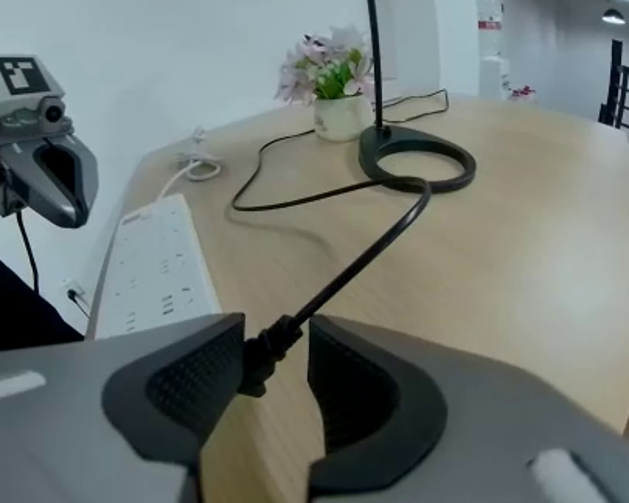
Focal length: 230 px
(1) Which sits closer to the camera, pixel column 336, row 205 or the power strip at column 149, row 266, in this frame? Answer in a sentence.
Solution: Of pixel column 336, row 205 and the power strip at column 149, row 266, the camera is closer to the power strip at column 149, row 266.
(2) What is the depth value of the lamp at column 417, row 168 (inches)? Roughly is fine. Answer in a sentence.
Solution: The lamp at column 417, row 168 has a depth from the camera of 11 in.
(3) what is the distance from camera to pixel column 118, row 89 minus the distance to pixel column 302, row 62
I need it in inches. Roughly is fine. Answer in a sentence.
Solution: The depth of pixel column 118, row 89 exceeds that of pixel column 302, row 62 by 7 in.
(4) From where this photo was taken, how far away is pixel column 460, row 106 (inches)? Roughly is fine. Answer in a sentence.
Solution: From the lens, pixel column 460, row 106 is about 20 in away.
(5) How far into the scene is pixel column 342, row 314, counting from the camera (inches)? Roughly is fine. Answer in a sentence.
Solution: Pixel column 342, row 314 has a depth from the camera of 6 in.
(6) Pixel column 458, row 194 is less than 20 in from camera, true? Answer yes or no.
Solution: Yes.
(7) Tell me the distance between the camera and pixel column 272, row 148. I need it in inches. Roughly is fine. Answer in a sentence.
Solution: The distance between the camera and pixel column 272, row 148 comes out to 17 in.
